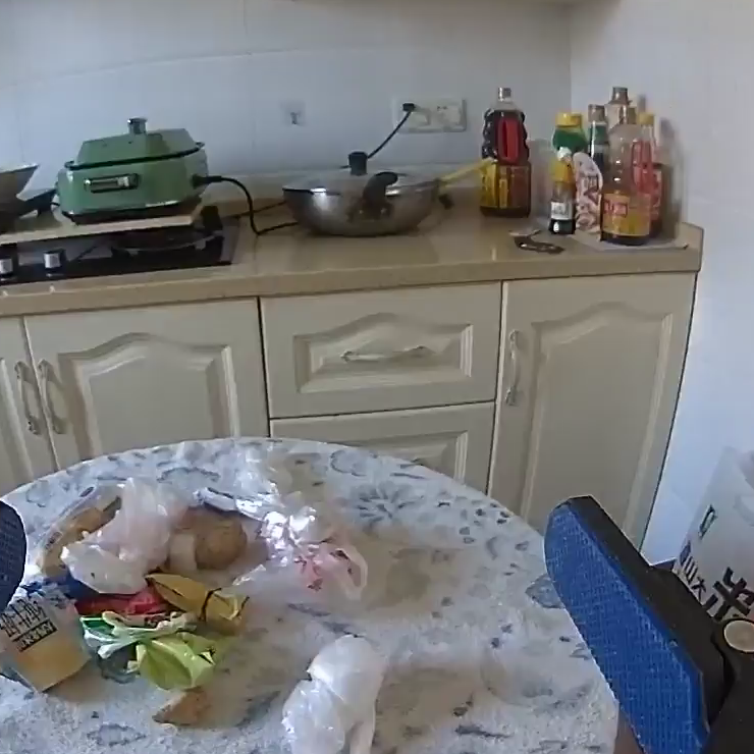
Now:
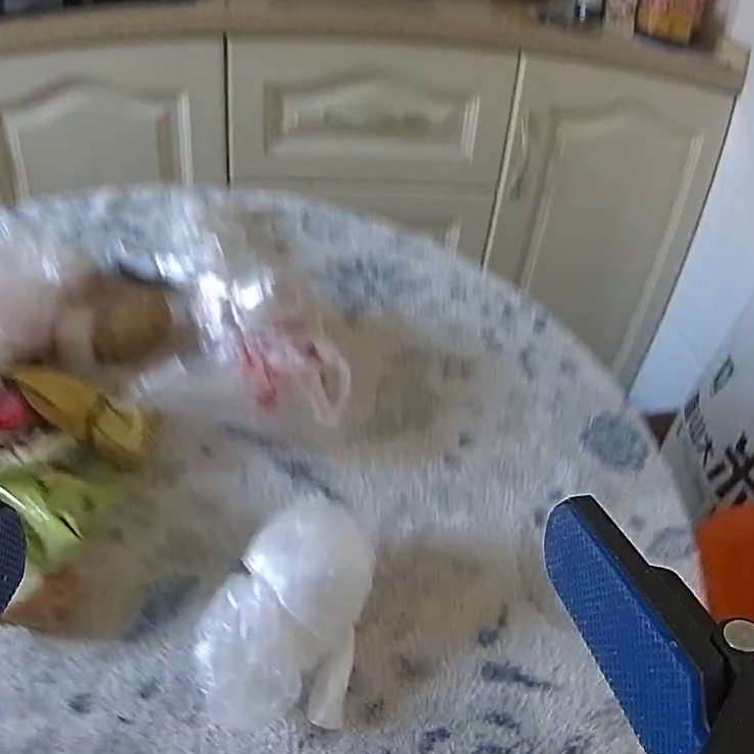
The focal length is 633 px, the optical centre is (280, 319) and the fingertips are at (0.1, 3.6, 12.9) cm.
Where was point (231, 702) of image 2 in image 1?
[305, 751]
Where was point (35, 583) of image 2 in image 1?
[180, 696]
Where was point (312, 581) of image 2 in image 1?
[348, 676]
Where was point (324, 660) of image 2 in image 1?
[358, 724]
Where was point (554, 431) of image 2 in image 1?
[508, 590]
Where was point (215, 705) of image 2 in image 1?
out of view
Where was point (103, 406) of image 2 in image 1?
[211, 594]
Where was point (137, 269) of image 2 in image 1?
[220, 506]
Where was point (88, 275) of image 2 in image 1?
[185, 511]
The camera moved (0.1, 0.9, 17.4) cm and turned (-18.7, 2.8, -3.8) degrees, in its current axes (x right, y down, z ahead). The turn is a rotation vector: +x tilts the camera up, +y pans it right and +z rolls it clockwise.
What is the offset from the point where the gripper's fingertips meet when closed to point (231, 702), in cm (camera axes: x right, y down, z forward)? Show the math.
Same point in image 1: (305, 751)
Lens distortion: too large to triangulate
Depth: about 17.1 cm
Right of the camera: about -1.5 cm
Down from the camera: about 12.0 cm
Offset = (right, down, depth) - fingertips = (-1.5, 12.0, 17.1) - (0.1, 3.6, 12.9) = (-1.6, 8.4, 4.2) cm
If I closed now, would that point be between the fingertips? no
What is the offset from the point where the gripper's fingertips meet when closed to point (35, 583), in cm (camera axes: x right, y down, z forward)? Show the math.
Same point in image 1: (180, 696)
Lens distortion: too large to triangulate
Depth: about 20.0 cm
Right of the camera: about -8.8 cm
Down from the camera: about 9.4 cm
Offset = (right, down, depth) - fingertips = (-8.8, 9.4, 20.0) - (0.1, 3.6, 12.9) = (-8.9, 5.8, 7.1) cm
If I closed now, would that point be between the fingertips? no
